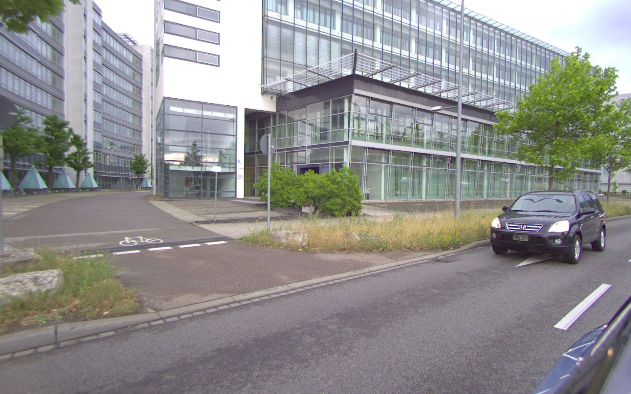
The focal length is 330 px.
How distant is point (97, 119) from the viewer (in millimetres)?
60070

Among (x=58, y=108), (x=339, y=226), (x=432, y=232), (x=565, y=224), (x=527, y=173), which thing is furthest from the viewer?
(x=58, y=108)

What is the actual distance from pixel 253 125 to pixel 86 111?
39.8 metres

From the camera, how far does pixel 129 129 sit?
77.2 m

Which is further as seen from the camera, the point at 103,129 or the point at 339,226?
the point at 103,129

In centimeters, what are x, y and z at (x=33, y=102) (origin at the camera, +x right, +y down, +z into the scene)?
(-3749, -1173, 4401)

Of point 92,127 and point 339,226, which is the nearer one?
point 339,226

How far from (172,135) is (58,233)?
21582 millimetres

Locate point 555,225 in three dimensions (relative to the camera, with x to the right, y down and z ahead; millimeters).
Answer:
(5567, 712, 7421)

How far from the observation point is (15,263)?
5.07 m

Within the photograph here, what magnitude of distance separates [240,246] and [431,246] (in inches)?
203

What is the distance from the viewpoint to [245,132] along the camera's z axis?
33.7 meters

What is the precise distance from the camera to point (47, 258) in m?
5.95

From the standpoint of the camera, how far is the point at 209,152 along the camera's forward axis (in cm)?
2703

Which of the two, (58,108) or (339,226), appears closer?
(339,226)

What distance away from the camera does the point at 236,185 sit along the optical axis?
91.0 feet

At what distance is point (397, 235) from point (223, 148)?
21167 mm

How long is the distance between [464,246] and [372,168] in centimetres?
1863

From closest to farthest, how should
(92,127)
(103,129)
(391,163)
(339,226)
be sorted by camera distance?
1. (339,226)
2. (391,163)
3. (92,127)
4. (103,129)

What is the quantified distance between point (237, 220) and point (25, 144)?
1193 inches

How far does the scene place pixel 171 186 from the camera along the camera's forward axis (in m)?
29.0

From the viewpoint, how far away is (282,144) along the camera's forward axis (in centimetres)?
3330

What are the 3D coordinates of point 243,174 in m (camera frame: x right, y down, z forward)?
(-7.04, -1.84, 33.62)
